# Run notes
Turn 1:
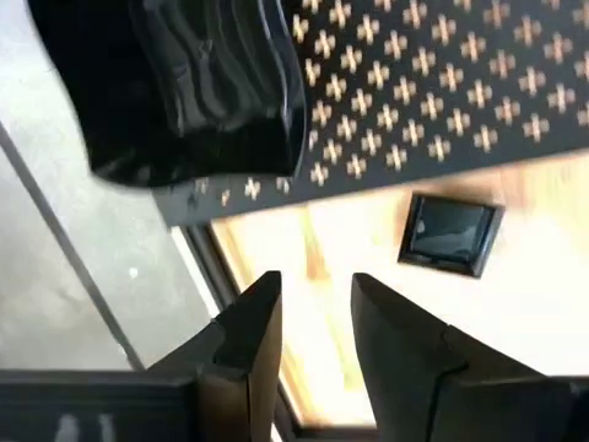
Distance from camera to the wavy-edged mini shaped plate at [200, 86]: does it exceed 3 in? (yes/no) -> yes
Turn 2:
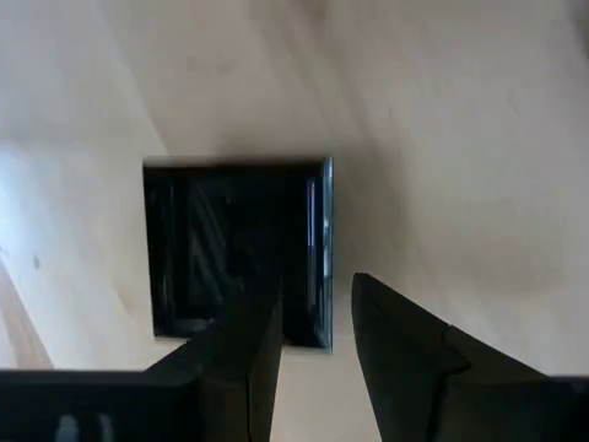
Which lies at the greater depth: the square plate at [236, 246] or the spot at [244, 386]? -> the square plate at [236, 246]
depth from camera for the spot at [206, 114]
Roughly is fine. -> 6 in
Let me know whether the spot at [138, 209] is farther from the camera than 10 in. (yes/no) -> no
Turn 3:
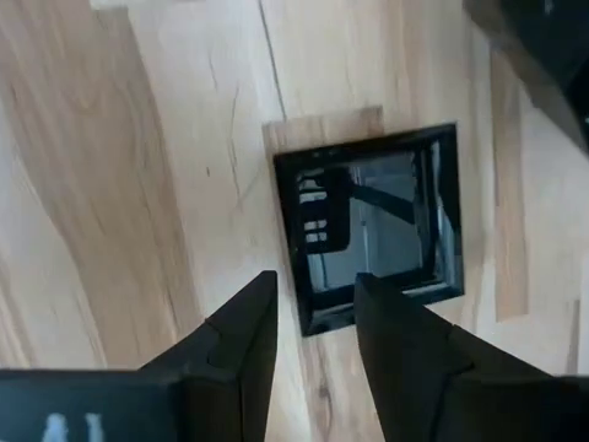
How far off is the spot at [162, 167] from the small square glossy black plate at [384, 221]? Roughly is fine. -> 3 in
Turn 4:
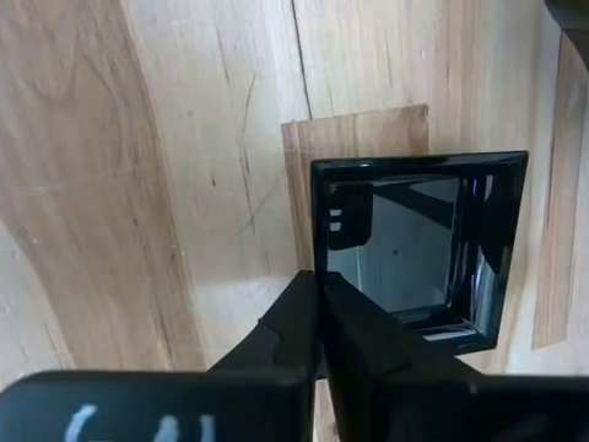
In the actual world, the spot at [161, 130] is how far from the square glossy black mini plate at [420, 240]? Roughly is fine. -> 3 in
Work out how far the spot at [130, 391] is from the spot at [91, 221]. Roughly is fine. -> 3 in
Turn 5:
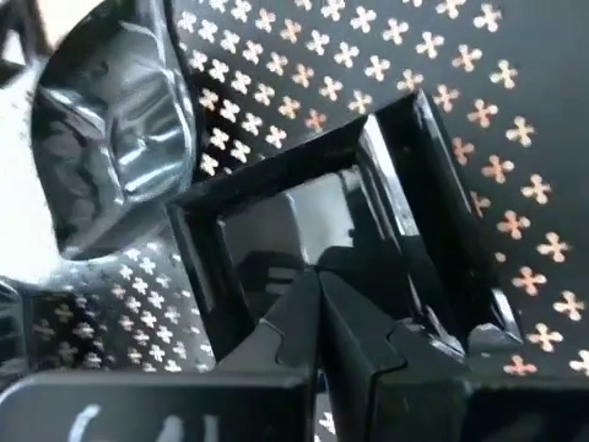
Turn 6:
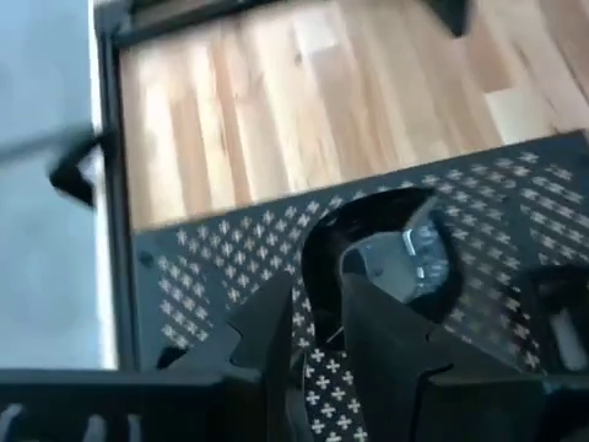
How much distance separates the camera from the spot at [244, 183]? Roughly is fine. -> 17 in
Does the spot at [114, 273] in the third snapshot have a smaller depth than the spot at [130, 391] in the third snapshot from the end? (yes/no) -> no
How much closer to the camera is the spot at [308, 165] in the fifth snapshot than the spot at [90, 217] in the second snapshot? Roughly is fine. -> 1 in
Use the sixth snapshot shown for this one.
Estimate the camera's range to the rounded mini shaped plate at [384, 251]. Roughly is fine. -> 10 in
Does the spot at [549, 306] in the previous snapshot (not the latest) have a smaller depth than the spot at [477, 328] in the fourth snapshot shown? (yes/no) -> yes
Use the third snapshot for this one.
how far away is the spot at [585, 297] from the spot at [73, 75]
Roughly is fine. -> 9 in
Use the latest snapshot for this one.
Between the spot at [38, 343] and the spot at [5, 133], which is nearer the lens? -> the spot at [38, 343]
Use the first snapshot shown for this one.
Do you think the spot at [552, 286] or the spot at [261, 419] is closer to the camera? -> the spot at [261, 419]
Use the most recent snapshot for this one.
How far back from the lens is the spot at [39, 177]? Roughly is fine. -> 57 in
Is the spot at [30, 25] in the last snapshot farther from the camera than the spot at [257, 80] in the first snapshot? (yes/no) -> yes
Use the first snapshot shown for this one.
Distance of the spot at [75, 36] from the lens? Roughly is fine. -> 6 in
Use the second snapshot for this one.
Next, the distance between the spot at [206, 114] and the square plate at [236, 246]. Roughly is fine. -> 2 in
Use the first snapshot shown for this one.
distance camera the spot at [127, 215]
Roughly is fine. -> 57 in
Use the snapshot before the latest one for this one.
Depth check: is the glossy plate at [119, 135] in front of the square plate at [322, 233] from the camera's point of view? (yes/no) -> no
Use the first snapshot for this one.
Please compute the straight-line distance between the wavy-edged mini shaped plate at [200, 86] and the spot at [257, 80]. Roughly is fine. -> 1 in
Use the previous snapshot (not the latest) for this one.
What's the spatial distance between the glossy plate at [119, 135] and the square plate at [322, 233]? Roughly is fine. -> 4 in
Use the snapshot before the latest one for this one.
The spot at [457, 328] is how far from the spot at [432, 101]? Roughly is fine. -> 3 in
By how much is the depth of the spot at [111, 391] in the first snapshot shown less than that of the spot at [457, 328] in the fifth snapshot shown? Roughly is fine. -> 3 in
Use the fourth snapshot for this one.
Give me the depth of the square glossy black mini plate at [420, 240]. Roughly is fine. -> 5 in
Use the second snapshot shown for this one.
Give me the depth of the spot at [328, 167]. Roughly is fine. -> 5 in
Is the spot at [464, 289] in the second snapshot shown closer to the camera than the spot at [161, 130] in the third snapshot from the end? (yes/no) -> no
